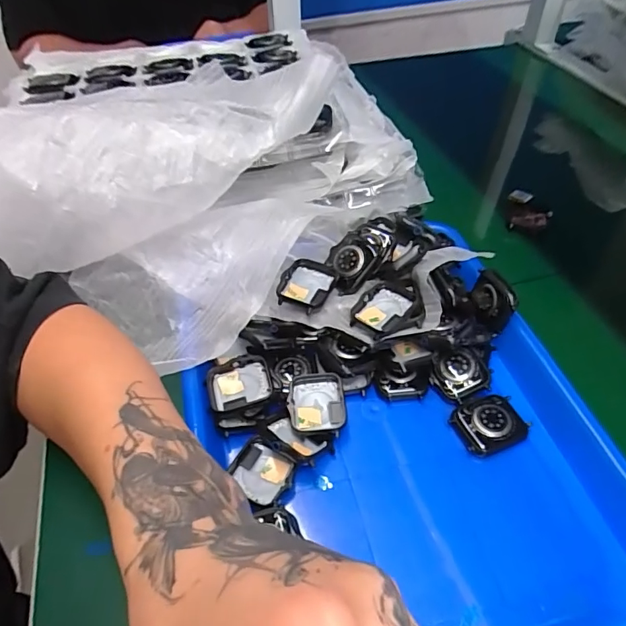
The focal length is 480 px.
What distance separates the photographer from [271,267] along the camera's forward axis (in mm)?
338

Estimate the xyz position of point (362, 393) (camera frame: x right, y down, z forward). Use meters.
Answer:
(0.035, 0.058, 0.337)

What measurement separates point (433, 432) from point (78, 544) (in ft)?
0.764

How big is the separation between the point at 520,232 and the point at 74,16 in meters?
0.887

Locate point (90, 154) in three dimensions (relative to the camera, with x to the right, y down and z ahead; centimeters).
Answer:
(-15.1, -10.7, 33.0)

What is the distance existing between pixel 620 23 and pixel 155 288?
71.1cm

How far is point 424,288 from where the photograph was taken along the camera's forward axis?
1.111ft

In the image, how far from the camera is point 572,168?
759 mm

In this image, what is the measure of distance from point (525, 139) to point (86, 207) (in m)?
0.796

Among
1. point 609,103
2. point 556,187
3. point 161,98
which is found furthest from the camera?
point 556,187

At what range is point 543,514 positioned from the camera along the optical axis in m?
0.281

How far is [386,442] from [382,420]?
1.6 cm

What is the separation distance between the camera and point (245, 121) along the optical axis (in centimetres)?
34.4

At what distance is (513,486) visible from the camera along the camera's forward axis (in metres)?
0.295

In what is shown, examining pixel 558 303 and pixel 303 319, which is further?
pixel 558 303

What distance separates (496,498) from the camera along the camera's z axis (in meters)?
0.293

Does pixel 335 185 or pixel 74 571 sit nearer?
pixel 74 571

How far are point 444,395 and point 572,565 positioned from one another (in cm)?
12.2

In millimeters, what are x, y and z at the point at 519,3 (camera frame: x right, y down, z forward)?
(546, -814, 1300)

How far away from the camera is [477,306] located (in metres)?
0.362

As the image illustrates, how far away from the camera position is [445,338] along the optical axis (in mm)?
324

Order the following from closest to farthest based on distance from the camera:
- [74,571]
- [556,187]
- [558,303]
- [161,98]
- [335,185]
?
[74,571] < [161,98] < [335,185] < [558,303] < [556,187]

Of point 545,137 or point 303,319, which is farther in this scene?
point 545,137
